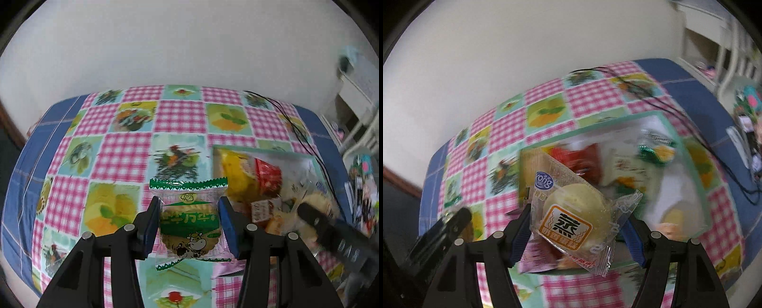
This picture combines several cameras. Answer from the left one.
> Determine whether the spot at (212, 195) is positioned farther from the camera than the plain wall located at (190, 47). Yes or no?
no
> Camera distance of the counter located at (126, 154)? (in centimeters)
roughly 28.7 cm
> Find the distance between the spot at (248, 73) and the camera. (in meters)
roughly 0.392 m
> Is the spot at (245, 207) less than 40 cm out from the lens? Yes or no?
yes
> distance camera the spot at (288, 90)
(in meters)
roughly 0.419 m
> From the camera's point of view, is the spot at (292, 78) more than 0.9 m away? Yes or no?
no
